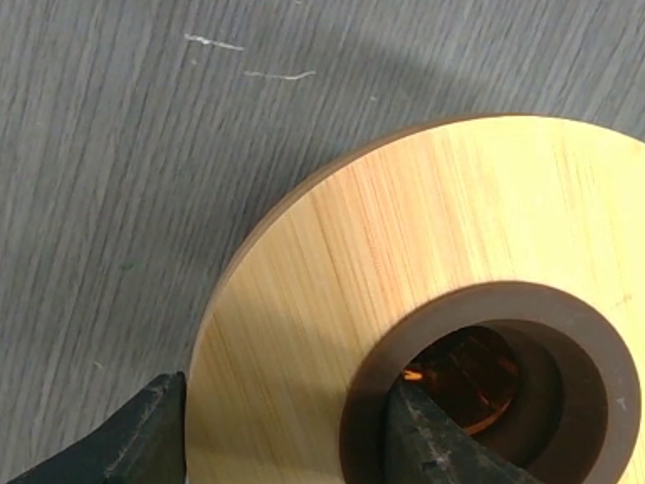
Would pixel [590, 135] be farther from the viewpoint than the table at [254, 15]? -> no
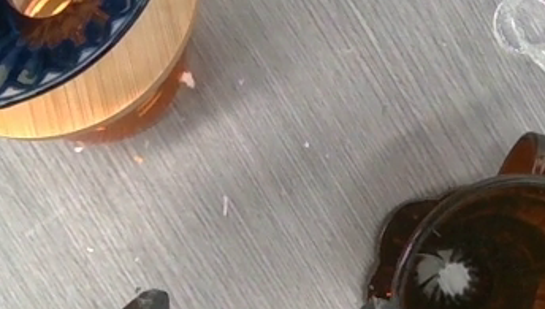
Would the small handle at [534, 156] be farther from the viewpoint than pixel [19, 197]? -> no
